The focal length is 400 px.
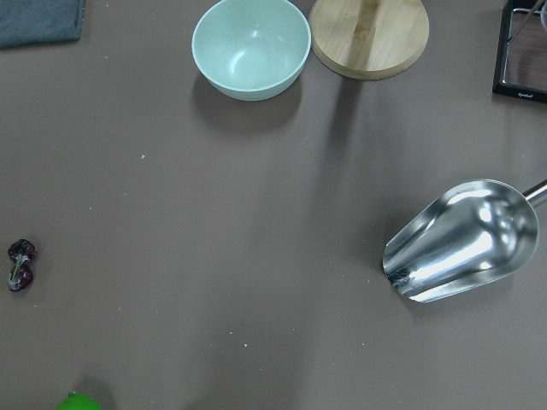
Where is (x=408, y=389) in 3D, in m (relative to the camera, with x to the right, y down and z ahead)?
(0.129, 0.180, 0.381)

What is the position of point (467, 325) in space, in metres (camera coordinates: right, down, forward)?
(0.193, 0.122, 0.395)

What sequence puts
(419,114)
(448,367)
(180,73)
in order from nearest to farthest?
(448,367) < (419,114) < (180,73)

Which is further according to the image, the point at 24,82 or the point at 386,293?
the point at 24,82

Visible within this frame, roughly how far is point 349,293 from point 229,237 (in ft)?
0.469

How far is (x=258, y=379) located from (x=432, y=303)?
0.191m

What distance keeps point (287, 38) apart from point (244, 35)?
0.057 metres

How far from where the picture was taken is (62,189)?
1.536ft

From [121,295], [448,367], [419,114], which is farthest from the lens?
[419,114]

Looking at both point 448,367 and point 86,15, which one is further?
point 86,15

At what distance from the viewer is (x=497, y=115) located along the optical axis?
46.1 cm

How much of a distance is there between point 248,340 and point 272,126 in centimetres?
24.4

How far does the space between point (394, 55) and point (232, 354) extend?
392mm

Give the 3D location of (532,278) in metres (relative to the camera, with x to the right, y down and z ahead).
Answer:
(0.264, 0.076, 0.404)

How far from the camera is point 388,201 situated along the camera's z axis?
1.439ft

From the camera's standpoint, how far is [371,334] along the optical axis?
398 millimetres

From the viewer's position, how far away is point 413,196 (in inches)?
17.26

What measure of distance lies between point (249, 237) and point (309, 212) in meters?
0.072

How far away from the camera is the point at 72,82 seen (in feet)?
1.682

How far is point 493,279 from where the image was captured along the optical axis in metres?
0.381

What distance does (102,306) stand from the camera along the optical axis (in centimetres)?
42.4

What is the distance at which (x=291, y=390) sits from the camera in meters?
0.388

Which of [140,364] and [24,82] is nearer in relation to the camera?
[140,364]
